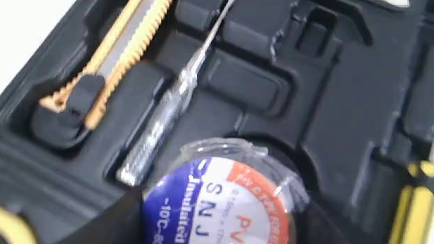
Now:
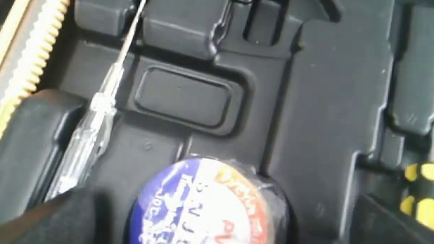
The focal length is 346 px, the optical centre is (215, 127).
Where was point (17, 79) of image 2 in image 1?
[130, 48]
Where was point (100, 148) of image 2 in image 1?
[182, 108]
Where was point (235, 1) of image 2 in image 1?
[293, 19]
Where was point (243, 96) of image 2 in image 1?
[289, 90]
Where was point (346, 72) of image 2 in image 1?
[372, 85]
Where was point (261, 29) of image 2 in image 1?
[310, 44]
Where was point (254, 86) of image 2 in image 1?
[298, 85]
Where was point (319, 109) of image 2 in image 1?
[347, 108]
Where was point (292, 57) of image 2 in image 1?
[331, 67]
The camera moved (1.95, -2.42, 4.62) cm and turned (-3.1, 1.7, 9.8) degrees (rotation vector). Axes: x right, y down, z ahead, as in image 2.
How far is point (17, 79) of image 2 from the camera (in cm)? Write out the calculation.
In image 1: (130, 48)
Lens distortion: small
With the camera's turn undone = (130, 48) rotated by (3.1, -1.7, -9.8) degrees = (104, 44)
Parallax in x = 104 - 17 = 87 px
Pixels from centre = 104 - 215 = -111 px
Depth = (focal length * move right - pixels from centre * move ahead) / parallax = (346 * 1.95 - (-111) * 4.62) / 87 = (674.7 - (-512.82)) / 87 = 1187.52 / 87 = 13.6 cm
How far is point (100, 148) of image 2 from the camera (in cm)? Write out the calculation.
In image 1: (182, 108)
Lens distortion: small
With the camera's turn undone = (182, 108) rotated by (3.1, -1.7, -9.8) degrees = (167, 96)
Parallax in x = 167 - 100 = 67 px
Pixels from centre = 167 - 215 = -48 px
Depth = (focal length * move right - pixels from centre * move ahead) / parallax = (346 * 1.95 - (-48) * 4.62) / 67 = (674.7 - (-221.76)) / 67 = 896.46 / 67 = 13.4 cm
